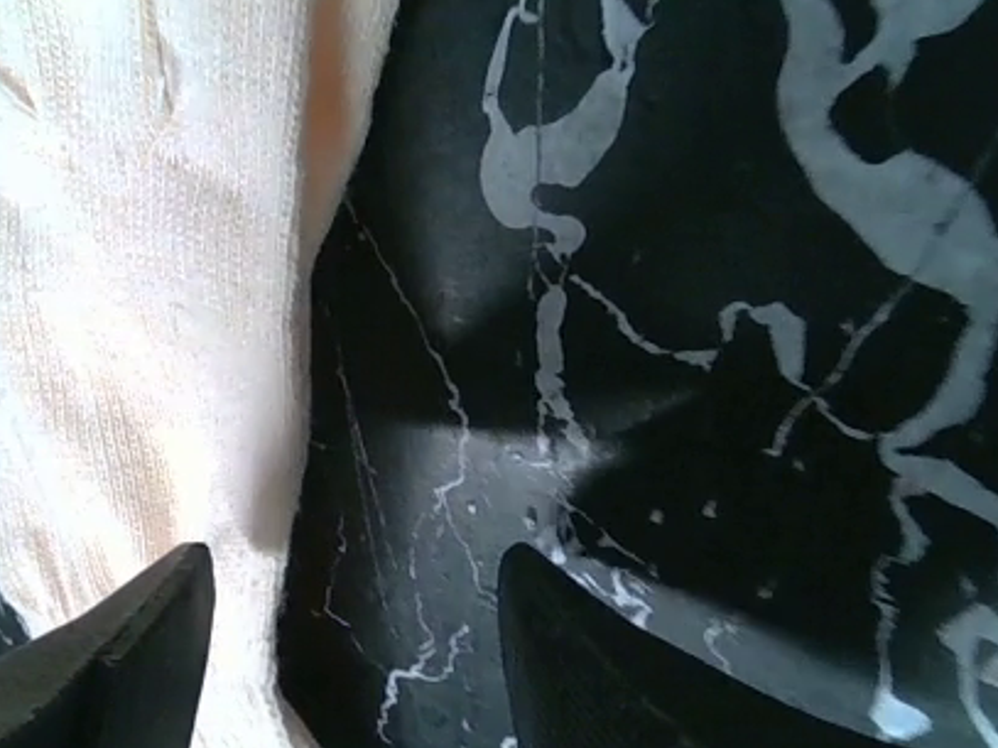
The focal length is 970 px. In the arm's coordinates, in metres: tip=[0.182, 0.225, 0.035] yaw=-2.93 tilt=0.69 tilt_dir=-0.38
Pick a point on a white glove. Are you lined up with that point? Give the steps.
White glove: pixel (89, 60)
Going straight down, the gripper lands at: (433, 501)
Gap right in the picture ≈ -0.053 m
Gap up in the picture ≈ 0.070 m
Picture right, in the arm's axes = (cos(yaw), sin(yaw)) = (cos(-2.93), sin(-2.93)) = (-0.978, -0.210)
Picture up, in the arm's axes = (-sin(yaw), cos(yaw)) = (0.210, -0.978)
Move = gap right × picture right + gap up × picture up = -0.053 × (-0.978, -0.210) + 0.070 × (0.210, -0.978) = (0.067, -0.057) m
New position = tip + move = (0.182, 0.225) + (0.067, -0.057) = (0.249, 0.168) m
Distance to move = √(0.067² + (-0.057)²) = 0.088 m
Lined up (within 0.02 m)? 0.088 ≥ 0.02, so no
